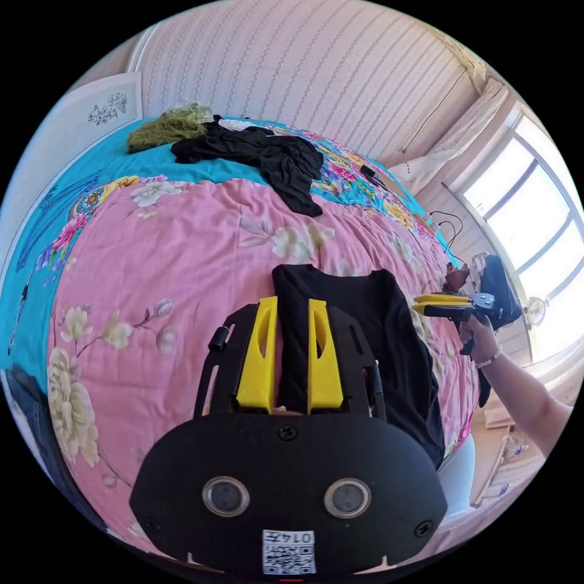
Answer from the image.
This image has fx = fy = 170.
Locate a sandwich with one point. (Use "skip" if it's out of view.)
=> skip
